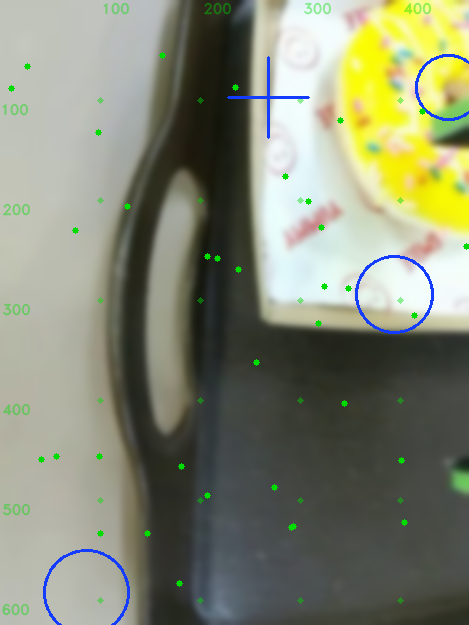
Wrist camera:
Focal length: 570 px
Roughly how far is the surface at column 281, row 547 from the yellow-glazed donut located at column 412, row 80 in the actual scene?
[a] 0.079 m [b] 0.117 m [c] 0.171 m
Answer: c
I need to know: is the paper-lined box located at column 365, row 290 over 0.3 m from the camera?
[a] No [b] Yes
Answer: a
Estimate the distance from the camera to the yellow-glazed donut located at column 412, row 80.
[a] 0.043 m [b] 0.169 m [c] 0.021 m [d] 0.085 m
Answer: b
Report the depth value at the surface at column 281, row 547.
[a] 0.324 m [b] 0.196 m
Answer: b
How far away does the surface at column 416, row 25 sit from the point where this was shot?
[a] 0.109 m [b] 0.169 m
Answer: b
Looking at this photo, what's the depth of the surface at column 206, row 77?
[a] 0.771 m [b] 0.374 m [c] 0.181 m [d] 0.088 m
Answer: c
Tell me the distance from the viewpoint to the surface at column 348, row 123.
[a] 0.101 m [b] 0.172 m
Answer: b
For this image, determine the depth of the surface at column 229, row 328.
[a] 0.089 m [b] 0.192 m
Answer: b
